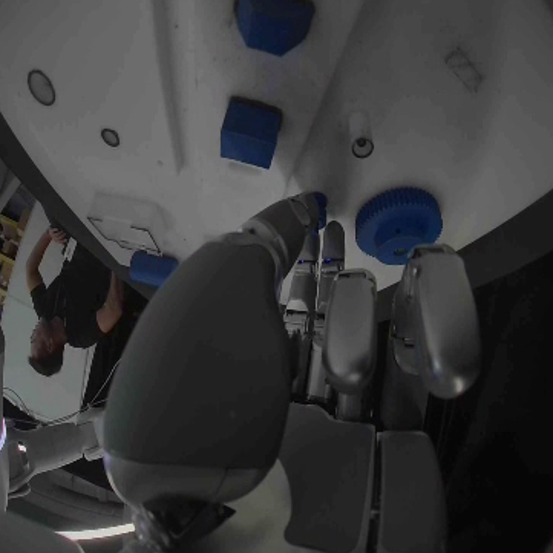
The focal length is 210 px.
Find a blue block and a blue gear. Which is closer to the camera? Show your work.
Blue block: at (250, 129), depth: about 7.0 cm
Blue gear: at (395, 221), depth: about 10.7 cm
Compare the depths: 7.0 < 10.7
Closer: blue block
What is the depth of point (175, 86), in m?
0.073
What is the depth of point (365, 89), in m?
0.065
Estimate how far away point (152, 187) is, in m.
0.139
